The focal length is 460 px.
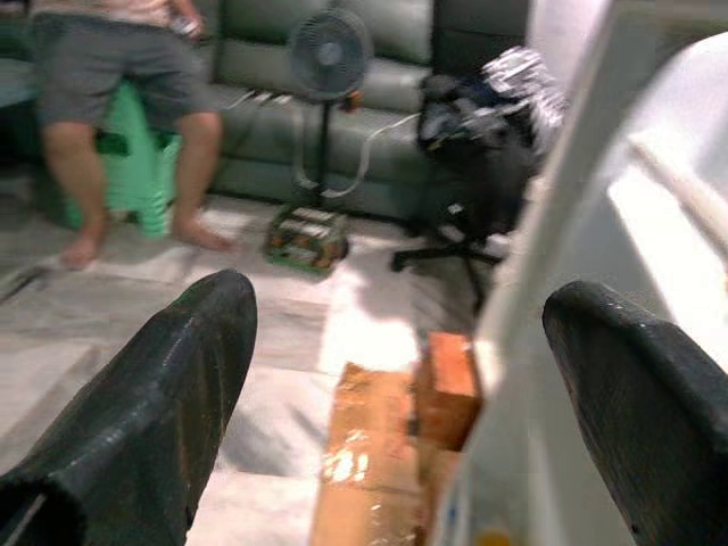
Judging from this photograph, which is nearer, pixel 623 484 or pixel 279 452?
pixel 623 484

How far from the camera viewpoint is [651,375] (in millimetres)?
68

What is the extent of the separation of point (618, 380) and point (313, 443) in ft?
3.524

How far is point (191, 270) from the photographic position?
155.0 cm

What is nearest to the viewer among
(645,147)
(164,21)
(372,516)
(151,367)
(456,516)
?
(151,367)

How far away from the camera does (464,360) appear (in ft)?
3.600

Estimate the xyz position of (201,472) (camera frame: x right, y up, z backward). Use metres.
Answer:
(-0.027, -0.034, -0.076)

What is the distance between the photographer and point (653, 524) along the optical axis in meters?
0.069

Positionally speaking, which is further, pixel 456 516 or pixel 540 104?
pixel 540 104

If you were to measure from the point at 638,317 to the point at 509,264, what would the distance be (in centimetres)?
95.3

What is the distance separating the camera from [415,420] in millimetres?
1162

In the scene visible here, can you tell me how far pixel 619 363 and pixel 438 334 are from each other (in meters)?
1.111

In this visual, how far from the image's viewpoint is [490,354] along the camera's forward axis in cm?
105.9

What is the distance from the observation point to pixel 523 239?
95.7cm

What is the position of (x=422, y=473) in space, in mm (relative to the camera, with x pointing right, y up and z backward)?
(131, -467, -1039)

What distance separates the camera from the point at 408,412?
118.0 centimetres

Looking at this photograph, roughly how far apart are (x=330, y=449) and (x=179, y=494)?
1.064 m

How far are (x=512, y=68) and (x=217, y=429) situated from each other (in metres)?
1.567

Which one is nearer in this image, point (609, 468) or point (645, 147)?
point (609, 468)

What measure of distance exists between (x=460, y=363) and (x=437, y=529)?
1.478 ft

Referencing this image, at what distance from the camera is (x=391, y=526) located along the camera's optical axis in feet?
3.056

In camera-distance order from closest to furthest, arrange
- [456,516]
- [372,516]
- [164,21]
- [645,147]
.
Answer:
[645,147]
[456,516]
[372,516]
[164,21]

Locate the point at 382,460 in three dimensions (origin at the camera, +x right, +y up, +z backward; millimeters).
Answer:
(42, -442, -1053)
